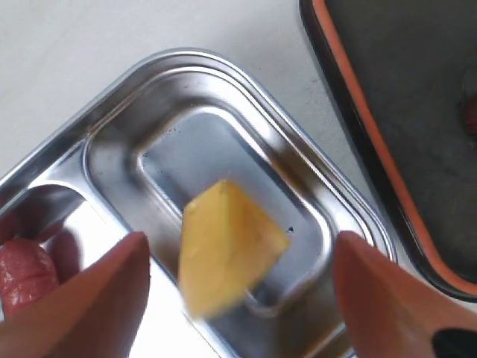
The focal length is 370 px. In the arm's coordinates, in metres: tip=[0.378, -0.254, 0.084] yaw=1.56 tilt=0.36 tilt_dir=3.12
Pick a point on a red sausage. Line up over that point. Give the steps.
Red sausage: at (28, 276)
Where the gripper would land: (239, 218)
Gap right in the picture ~ -0.108 m
Gap up in the picture ~ -0.027 m
Picture right, in the arm's axes = (cos(yaw), sin(yaw)) = (cos(1.56), sin(1.56)) = (0.011, 1.000)
Picture up, in the arm's axes = (-sin(yaw), cos(yaw)) = (-1.000, 0.011)
Move = gap right * picture right + gap up * picture up = -0.108 * (0.011, 1.000) + (-0.027) * (-1.000, 0.011) = (0.026, -0.108) m
New position = tip + move = (0.378, -0.254) + (0.026, -0.108) = (0.404, -0.362) m
Distance to move = sqrt(0.026**2 + (-0.108)**2) = 0.111 m
Lined up to begin with (within 0.02 m)? 0.111 >= 0.02, so no
